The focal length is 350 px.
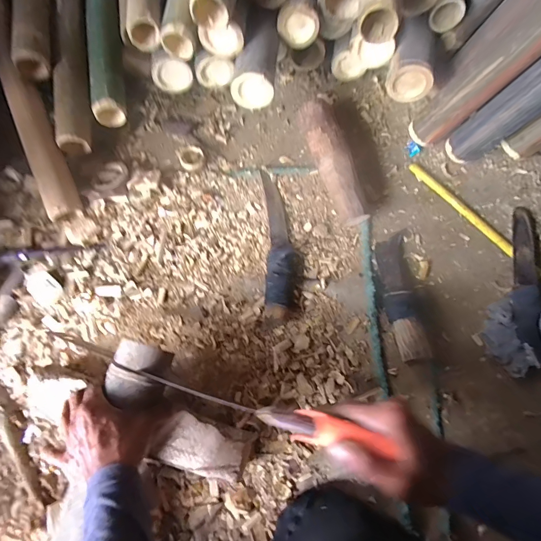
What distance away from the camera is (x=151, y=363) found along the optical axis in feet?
1.49

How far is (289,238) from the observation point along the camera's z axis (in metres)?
0.63

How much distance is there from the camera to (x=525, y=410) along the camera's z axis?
54.5 centimetres

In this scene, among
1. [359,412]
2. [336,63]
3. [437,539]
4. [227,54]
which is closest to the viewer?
[359,412]

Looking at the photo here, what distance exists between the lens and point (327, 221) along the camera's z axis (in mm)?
646

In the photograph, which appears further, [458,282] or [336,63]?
[336,63]

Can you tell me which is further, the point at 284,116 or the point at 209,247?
the point at 284,116

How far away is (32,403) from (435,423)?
1.970 ft

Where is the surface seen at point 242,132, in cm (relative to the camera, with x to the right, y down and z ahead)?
(-5.7, -28.3, 71.4)

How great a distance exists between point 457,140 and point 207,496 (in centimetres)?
72.7

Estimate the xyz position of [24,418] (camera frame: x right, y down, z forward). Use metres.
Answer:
(-0.379, 0.227, 0.538)

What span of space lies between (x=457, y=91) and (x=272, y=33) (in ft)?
1.07

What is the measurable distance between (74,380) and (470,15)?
0.86m

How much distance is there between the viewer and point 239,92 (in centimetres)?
60.1

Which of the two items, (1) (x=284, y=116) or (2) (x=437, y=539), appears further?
(1) (x=284, y=116)

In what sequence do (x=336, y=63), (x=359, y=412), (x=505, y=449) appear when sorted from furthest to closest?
(x=336, y=63)
(x=505, y=449)
(x=359, y=412)

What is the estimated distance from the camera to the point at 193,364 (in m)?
0.56

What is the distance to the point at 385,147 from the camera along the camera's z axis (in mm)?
691

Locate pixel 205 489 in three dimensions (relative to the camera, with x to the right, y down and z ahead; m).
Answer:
(-0.093, 0.316, 0.504)

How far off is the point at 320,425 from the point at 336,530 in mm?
226

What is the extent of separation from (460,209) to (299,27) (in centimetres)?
42.9

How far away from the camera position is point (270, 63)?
0.59 m

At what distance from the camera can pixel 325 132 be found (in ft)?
2.06
